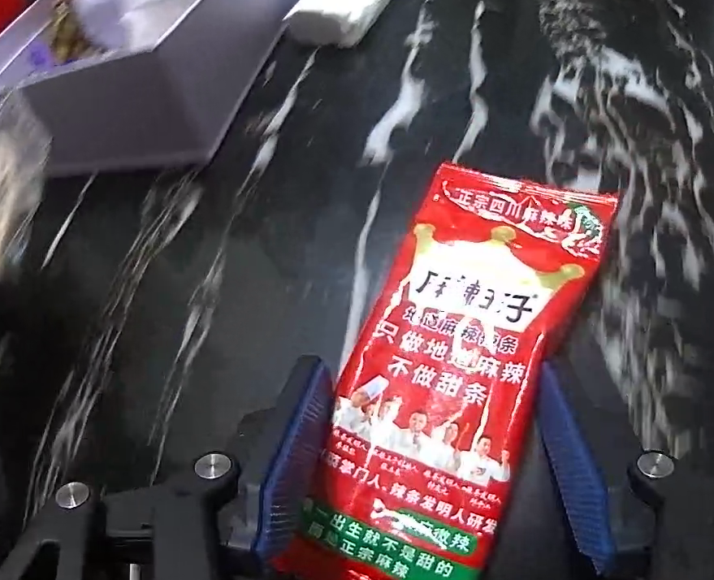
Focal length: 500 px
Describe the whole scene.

A red packet with Chinese writing and a picture of people in white lies on a dark, white-veined surface, between two gripper fingers with blue pads. A greyish-purple box sits at the upper left, with a white object near it at the top. Something pale and see-through is partly in view at the left edge.

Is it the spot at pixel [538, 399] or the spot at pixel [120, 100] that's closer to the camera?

the spot at pixel [538, 399]

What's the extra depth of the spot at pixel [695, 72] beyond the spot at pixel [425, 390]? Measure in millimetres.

approximately 59 millimeters

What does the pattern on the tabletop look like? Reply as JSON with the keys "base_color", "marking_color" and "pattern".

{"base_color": "black", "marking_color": "white", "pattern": "marble-like veins"}

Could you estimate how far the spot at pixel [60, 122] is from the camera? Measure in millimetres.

approximately 198 millimeters

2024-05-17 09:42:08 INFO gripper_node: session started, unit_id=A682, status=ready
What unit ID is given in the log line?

A682

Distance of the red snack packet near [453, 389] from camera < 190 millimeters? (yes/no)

yes

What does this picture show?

It shows a gripper positioned around a shiny red packet on a black marble-patterned surface.

